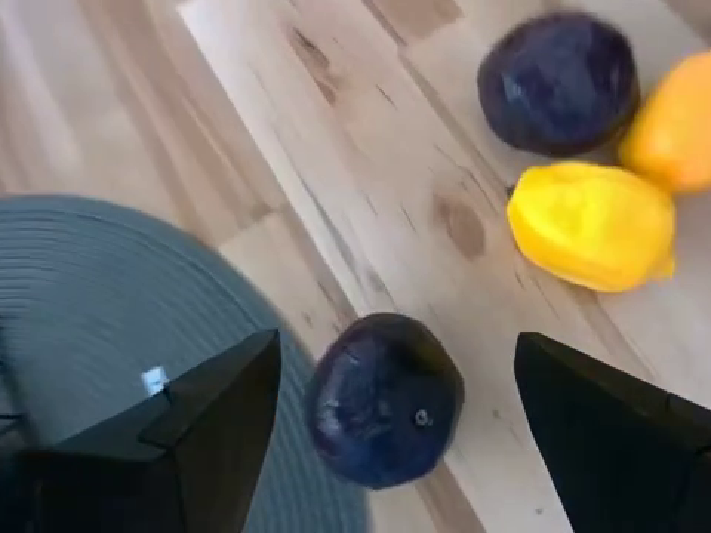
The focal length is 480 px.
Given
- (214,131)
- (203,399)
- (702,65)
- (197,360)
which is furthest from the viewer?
(214,131)

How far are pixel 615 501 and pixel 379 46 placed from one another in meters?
0.245

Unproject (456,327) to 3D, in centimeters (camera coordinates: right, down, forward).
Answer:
(4.7, 2.8, 22.1)

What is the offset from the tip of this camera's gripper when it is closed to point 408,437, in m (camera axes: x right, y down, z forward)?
(0.006, 0.041, 0.060)

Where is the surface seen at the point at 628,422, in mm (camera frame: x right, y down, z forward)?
(40, 23, 68)

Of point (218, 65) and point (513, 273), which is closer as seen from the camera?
point (513, 273)

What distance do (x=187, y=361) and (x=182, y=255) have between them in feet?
0.176

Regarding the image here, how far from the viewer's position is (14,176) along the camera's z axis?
27.1 centimetres

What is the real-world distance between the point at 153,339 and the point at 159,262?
0.128ft

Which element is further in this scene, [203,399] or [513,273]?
[513,273]

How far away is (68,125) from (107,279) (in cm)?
9.7

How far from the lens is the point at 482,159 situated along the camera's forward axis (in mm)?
238

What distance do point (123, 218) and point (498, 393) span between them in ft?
0.681

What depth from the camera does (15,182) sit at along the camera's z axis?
0.885 ft

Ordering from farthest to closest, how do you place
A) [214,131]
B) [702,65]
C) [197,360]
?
[214,131] > [197,360] > [702,65]

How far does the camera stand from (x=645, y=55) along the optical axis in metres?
0.239

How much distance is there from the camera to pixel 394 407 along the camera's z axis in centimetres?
16.7

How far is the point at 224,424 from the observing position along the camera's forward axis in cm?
7.3

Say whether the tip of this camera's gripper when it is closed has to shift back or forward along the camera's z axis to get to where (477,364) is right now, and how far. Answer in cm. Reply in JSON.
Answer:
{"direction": "forward", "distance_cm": 10.7}

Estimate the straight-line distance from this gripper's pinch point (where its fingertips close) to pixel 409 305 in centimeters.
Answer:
11.8

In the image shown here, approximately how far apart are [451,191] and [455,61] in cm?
7.3

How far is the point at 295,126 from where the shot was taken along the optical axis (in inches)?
10.05

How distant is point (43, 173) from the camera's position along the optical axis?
269 millimetres

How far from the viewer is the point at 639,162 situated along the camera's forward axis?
0.198 meters

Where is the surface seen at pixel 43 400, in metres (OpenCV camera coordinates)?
(-0.153, 0.066, 0.236)

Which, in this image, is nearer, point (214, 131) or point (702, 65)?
point (702, 65)

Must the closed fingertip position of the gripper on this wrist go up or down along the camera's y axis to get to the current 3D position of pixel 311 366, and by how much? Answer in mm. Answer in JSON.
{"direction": "down", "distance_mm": 27}
